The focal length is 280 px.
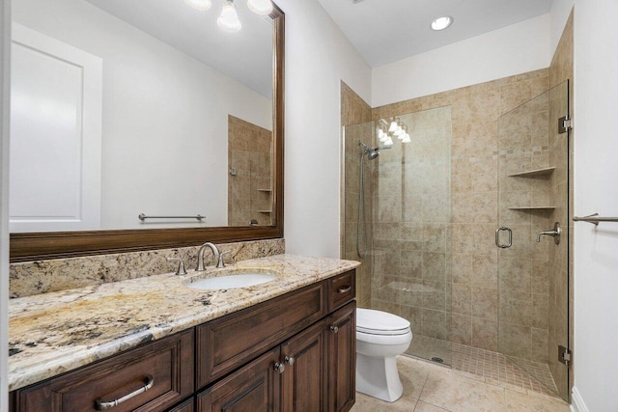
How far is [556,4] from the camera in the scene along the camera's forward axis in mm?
2029

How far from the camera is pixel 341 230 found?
2.46 meters

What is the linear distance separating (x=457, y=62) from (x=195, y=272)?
9.25ft

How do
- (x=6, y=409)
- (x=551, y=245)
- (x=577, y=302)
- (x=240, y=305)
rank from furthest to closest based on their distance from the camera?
(x=551, y=245) → (x=577, y=302) → (x=240, y=305) → (x=6, y=409)

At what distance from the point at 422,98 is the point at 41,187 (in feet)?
9.44

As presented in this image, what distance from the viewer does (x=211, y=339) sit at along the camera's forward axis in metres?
0.78

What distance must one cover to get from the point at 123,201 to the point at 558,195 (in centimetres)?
250

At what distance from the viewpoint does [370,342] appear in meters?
1.74

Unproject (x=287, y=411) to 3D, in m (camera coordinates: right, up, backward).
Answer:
(-0.08, -0.78, -1.07)

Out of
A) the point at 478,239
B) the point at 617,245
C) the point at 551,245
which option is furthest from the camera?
the point at 478,239

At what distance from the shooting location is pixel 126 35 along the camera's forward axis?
1.12m

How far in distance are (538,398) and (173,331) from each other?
2.26m

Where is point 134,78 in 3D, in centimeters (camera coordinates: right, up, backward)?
(-70, 51, -114)

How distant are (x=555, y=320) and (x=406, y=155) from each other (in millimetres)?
1556

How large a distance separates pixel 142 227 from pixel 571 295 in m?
2.27

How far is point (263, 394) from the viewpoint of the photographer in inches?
38.0

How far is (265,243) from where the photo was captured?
5.60ft

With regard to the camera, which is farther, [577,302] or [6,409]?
[577,302]

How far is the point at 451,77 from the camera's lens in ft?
8.64

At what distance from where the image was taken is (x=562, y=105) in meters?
1.77

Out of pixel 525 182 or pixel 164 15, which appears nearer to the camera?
pixel 164 15

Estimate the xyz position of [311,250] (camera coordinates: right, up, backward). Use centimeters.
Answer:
(2, -32, -207)
